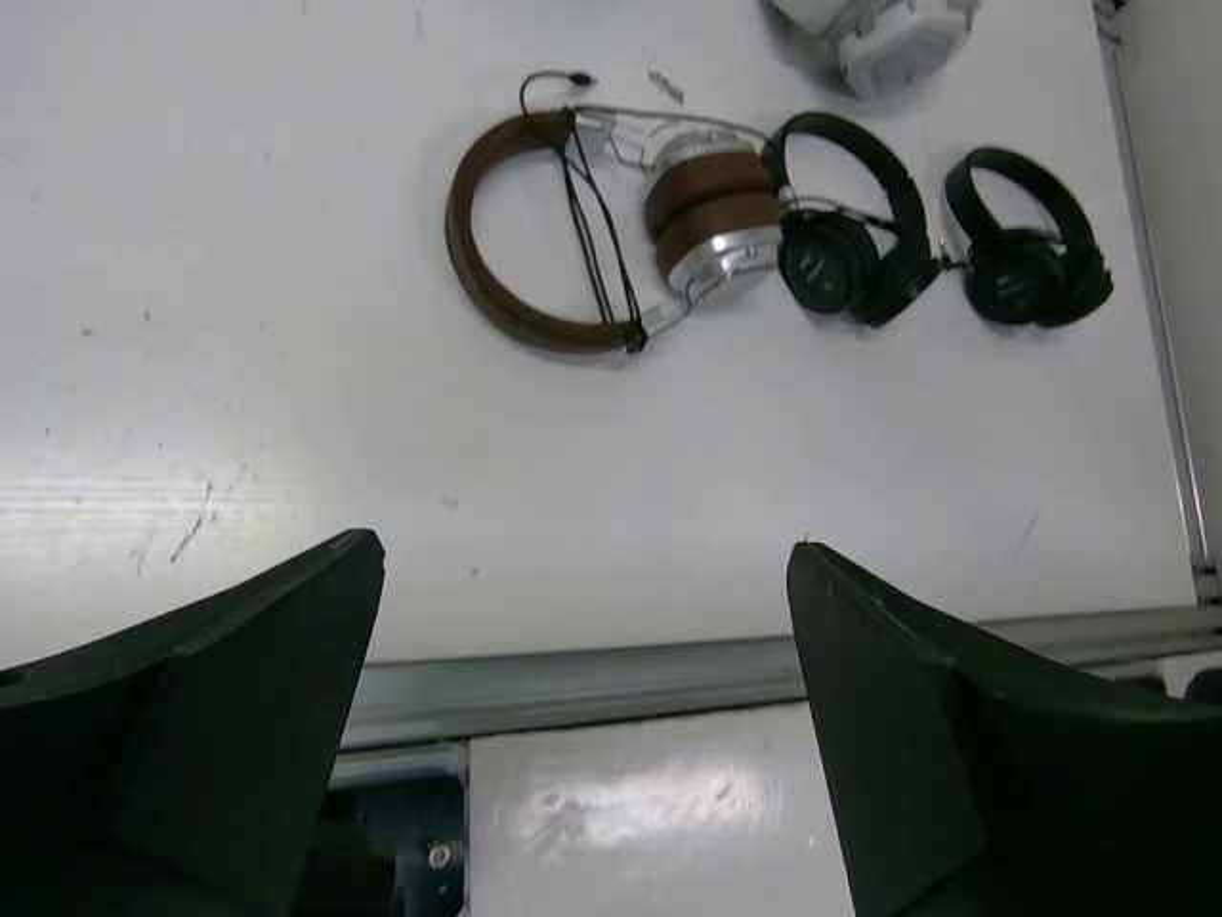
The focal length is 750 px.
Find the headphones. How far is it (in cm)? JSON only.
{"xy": [1024, 281], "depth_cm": 59.3}
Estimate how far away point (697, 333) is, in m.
0.50
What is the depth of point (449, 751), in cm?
38.8
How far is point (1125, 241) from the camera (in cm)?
75.3
